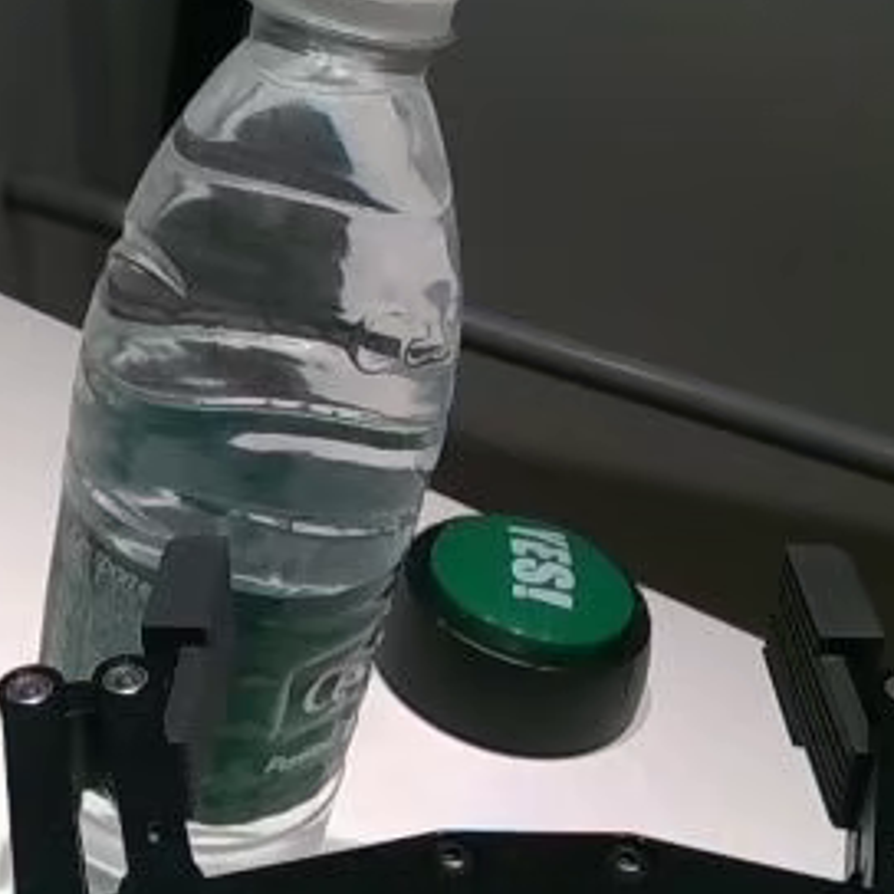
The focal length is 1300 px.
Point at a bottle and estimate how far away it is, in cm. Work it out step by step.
Position in the image: (264, 435)
Endpoints: (85, 318), (449, 409)
Size in pixels = sqrt((449 - 85)^2 + (409 - 318)^2) = 375 px
Actual size ≈ 5.8 cm
Depth = focal length * actual size / size in pixels = 1300 * 5.8 / 375 = 20.1 cm
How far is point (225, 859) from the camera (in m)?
0.23
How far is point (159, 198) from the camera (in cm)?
18.8
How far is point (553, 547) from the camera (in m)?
0.40
